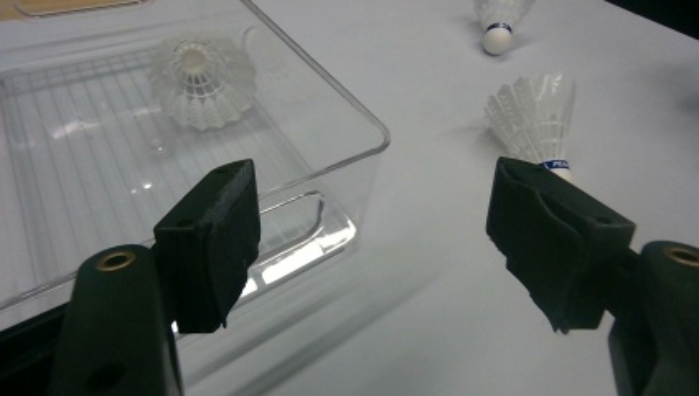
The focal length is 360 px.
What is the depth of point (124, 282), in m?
0.066
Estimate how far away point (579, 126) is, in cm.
30.8
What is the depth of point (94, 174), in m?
0.213
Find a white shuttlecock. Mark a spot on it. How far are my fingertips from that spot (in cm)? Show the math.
Where the fingertips would meet: at (365, 182), depth ≈ 10.8 cm
White shuttlecock: at (201, 70), depth ≈ 27.1 cm
Forward = object depth - fingertip depth = 27.1 - 10.8 = 16.3 cm
Right of the fingertips ≈ -11.7 cm
Down from the fingertips ≈ -9.3 cm
Straight-line distance = √(forward² + right² + down²) = √(16.3² + (-11.7)² + (-9.3)²) = 22.1 cm
